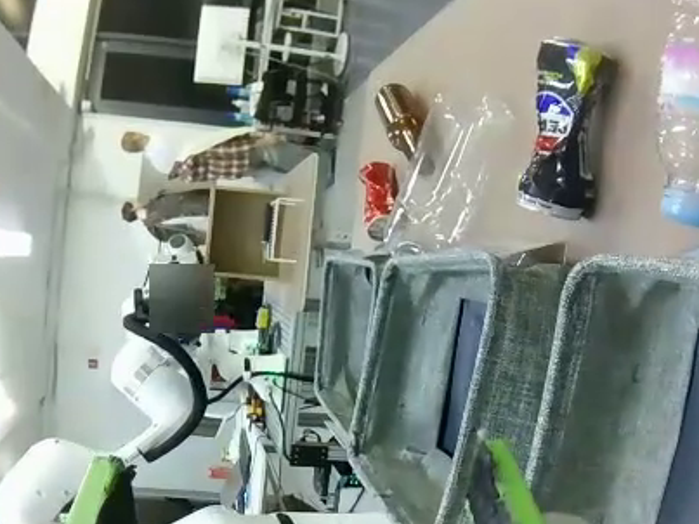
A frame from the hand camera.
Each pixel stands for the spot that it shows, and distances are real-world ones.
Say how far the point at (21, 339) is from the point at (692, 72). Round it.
481 cm

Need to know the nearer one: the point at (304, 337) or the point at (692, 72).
the point at (692, 72)

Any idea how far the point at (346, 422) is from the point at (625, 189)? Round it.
50 cm

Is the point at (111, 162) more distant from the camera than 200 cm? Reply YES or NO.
YES

